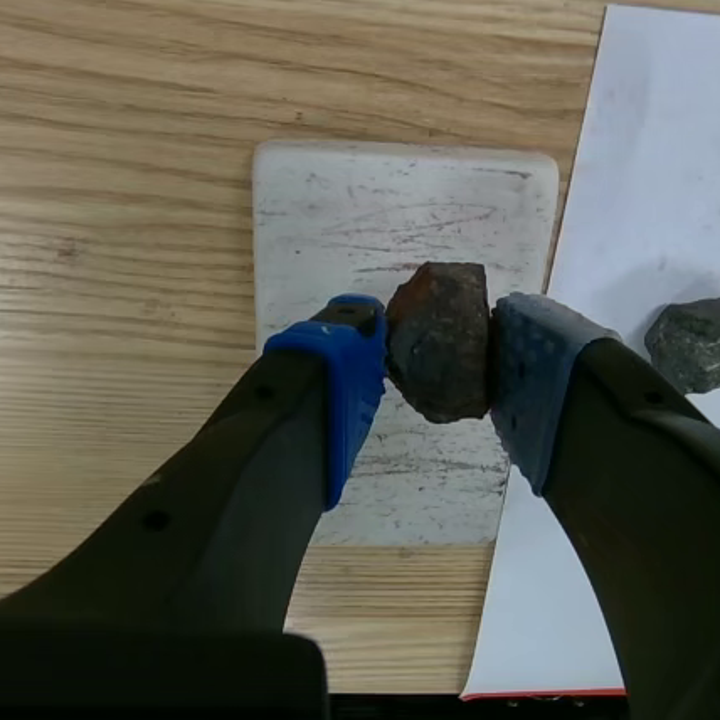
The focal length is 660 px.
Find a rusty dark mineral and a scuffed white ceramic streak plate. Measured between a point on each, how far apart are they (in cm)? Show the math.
Rusty dark mineral: at (436, 315), depth ≈ 13.0 cm
Scuffed white ceramic streak plate: at (350, 214), depth ≈ 13.0 cm
Gap in the image plane ≈ 2.6 cm
Depth gap = 13.0 - 13.0 = 0.0 cm
Straight-line distance = √(gap in the image plane² + depth gap²) = √(2.6² + 0.0²) = 2.6 cm
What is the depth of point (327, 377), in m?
0.114
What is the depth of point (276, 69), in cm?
12.8
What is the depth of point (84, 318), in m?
0.149
